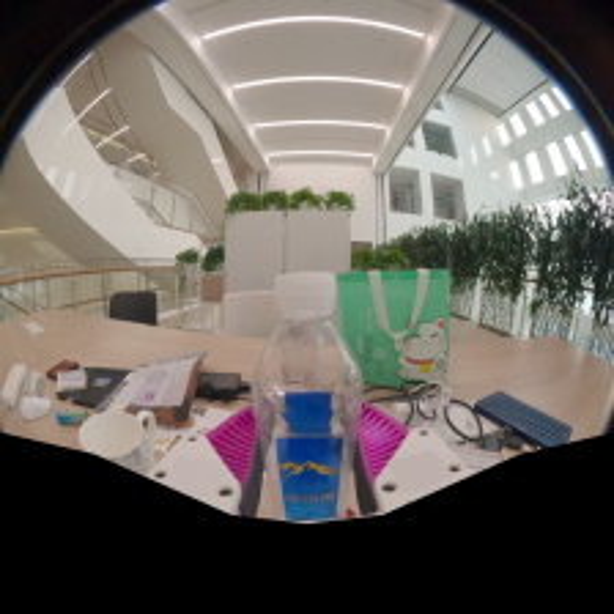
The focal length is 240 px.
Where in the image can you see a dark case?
(527, 418)

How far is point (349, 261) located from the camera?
113.40 inches

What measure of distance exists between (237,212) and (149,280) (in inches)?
98.66

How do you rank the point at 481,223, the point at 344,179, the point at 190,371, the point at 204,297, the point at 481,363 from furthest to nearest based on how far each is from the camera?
the point at 344,179
the point at 204,297
the point at 481,223
the point at 481,363
the point at 190,371

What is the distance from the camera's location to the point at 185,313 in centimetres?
358.3

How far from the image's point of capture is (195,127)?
3.52 metres

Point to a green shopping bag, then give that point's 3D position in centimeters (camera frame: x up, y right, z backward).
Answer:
(401, 311), at (-1.1, 19.0, -46.5)

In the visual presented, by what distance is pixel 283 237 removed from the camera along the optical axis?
2.87 metres

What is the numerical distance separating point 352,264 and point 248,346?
7.921ft

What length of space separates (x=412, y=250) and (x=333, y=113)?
3.43 m

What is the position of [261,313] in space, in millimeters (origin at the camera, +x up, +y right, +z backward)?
(-34, -193, -976)

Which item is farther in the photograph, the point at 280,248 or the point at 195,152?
the point at 195,152

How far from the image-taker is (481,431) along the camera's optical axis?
0.28 meters

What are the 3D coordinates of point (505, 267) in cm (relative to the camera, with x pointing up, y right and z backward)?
(45.0, 231.0, -204.2)

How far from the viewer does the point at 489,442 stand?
0.25m

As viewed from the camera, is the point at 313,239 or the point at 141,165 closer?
the point at 313,239

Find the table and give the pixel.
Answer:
(508, 368)

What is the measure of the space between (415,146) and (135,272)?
6814mm

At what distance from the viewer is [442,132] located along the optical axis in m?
3.65

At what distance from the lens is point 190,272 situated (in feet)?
9.98
